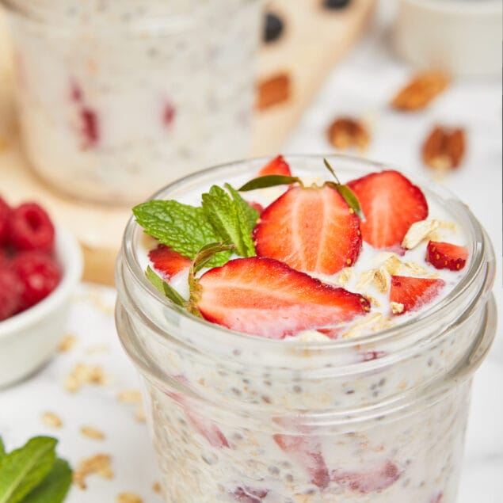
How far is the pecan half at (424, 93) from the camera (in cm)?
60.4
